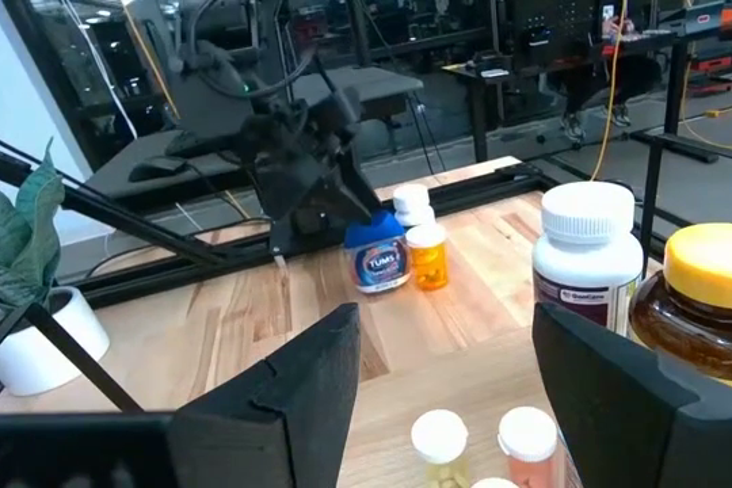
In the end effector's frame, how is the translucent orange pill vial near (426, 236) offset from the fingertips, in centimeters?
right: 0.4 centimeters; down: 10.4 centimeters; forward: 35.7 centimeters
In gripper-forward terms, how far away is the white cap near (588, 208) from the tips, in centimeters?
13.8 centimeters
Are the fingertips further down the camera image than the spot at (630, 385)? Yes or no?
no
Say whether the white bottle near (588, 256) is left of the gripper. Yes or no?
no
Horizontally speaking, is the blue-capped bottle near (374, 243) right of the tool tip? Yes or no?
no
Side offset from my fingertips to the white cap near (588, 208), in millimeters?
right: 87 millimeters
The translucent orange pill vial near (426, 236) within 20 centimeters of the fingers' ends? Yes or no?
no
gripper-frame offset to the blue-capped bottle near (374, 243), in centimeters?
left: 5.3 centimeters; down: 11.0 centimeters; forward: 35.3 centimeters
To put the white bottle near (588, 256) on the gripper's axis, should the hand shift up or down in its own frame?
down
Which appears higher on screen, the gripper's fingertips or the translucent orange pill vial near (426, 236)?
the translucent orange pill vial near (426, 236)
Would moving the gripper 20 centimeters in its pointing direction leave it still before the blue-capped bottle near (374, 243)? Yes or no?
yes
